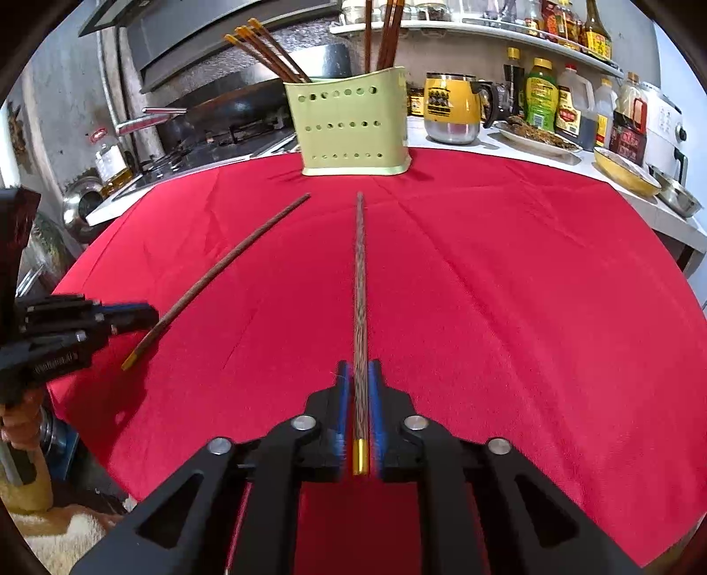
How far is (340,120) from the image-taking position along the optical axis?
266mm

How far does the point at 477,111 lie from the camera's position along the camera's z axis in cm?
34.7

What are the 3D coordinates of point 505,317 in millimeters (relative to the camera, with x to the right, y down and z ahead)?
(90, 9, 147)

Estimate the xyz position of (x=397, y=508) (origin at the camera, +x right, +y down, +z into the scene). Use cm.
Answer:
(1.7, 8.6, 8.9)

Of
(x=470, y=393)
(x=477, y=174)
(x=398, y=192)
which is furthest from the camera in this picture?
(x=477, y=174)

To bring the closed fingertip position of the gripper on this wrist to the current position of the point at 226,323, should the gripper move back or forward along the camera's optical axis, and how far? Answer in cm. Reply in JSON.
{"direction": "forward", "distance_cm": 4.1}

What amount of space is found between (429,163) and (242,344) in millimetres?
317

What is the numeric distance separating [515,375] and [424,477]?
0.094m

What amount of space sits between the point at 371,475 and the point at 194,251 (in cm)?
25.9

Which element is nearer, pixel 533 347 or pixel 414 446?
pixel 414 446

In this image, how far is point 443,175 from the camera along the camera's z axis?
29.2 cm

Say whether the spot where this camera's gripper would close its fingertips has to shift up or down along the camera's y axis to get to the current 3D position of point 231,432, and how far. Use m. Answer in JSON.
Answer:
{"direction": "down", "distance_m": 0.030}

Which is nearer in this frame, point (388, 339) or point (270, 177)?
point (388, 339)

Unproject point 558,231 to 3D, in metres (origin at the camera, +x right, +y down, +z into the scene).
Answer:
(0.192, -0.068, 0.201)

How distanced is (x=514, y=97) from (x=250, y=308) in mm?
815

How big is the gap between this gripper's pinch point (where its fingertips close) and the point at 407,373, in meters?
0.025

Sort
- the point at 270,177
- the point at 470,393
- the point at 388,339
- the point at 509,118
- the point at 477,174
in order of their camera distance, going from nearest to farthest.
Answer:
the point at 470,393
the point at 388,339
the point at 477,174
the point at 270,177
the point at 509,118

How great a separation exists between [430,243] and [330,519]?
0.191 meters

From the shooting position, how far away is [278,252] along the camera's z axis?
21.7 centimetres

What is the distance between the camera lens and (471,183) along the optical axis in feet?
0.898

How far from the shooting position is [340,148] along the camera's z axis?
0.295 m

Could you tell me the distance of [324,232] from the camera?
0.228 m

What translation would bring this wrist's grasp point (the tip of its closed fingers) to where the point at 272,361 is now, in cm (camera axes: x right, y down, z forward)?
(-4.8, -0.3, 1.7)

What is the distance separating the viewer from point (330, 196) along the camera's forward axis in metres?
0.277

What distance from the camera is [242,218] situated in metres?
0.273

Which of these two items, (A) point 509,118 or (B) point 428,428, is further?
(A) point 509,118

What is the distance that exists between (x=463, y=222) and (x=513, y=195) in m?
0.099
